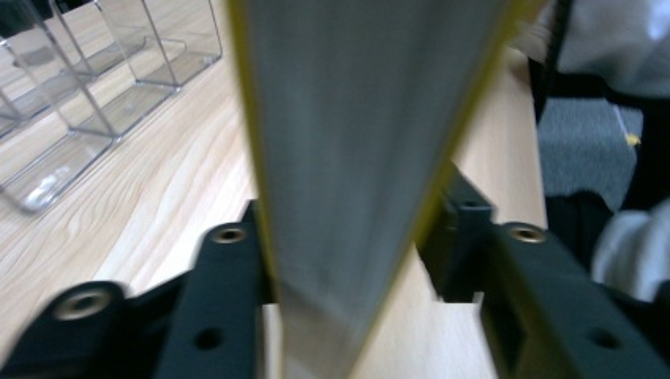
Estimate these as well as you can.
Question: At what distance from the camera does the spot at (68, 168) appear? (in inches)
Answer: It's roughly 9.8 in from the lens.

Question: What depth would a depth sensor at the camera report for the spot at (160, 76)? (in inches)
Answer: I'd say 13.2 in.

Question: how far away is the spot at (549, 166) from the spot at (68, 168)
(in inches)
Answer: Roughly 49.9 in.

Question: Calculate the distance from the spot at (508, 242) to the spot at (545, 87). (in inches)
Answer: Around 11.9 in, point to point.

Question: How far from the camera would you say the spot at (508, 242) is? (in inches)
Answer: Maybe 2.8 in.

Question: Quick one: depth of the spot at (478, 248)? (in inches)
Answer: It's about 3.0 in away.

Question: depth check: the spot at (545, 87) beyond the spot at (549, 166)?
Answer: no

